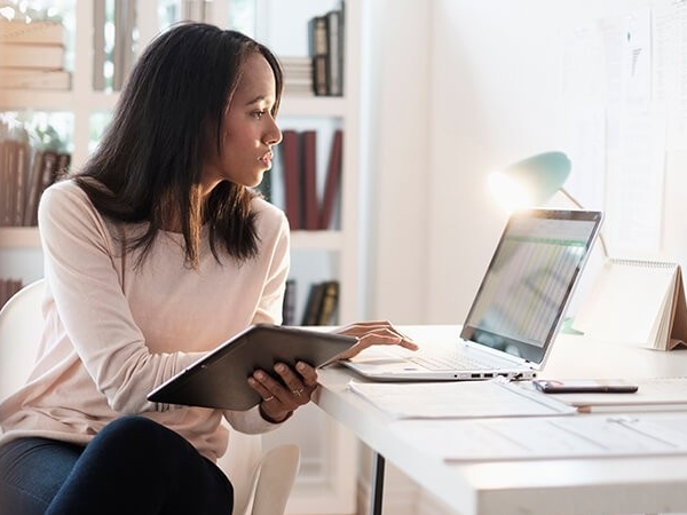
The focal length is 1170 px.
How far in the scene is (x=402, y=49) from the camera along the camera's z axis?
330cm

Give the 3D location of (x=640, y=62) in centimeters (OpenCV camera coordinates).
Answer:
(54, -36, 212)

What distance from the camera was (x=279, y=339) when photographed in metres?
1.42

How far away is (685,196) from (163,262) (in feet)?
2.89

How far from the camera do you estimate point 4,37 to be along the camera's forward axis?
3.03 meters

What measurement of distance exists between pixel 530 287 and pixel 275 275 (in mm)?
480

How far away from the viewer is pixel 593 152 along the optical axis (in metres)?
2.30

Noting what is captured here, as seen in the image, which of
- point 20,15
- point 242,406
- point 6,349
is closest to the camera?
point 242,406

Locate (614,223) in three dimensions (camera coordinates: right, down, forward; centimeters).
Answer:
(51, -6, 221)

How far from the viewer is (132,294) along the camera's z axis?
1.85 metres

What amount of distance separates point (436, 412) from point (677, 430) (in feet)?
0.82

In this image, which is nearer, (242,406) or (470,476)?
(470,476)

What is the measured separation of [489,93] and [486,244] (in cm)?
38

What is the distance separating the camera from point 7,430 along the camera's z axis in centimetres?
184

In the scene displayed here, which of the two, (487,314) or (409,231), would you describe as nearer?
(487,314)

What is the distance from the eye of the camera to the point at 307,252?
3.42 m

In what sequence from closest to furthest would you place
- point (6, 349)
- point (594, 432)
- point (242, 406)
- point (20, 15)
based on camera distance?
point (594, 432) → point (242, 406) → point (6, 349) → point (20, 15)

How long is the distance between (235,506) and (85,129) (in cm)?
153

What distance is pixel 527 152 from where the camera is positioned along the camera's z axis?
8.75 feet

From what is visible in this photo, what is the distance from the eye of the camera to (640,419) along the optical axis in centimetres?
125

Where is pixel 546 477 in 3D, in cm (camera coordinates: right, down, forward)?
(17, 19, 98)

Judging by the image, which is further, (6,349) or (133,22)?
(133,22)

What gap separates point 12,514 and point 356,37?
187 cm
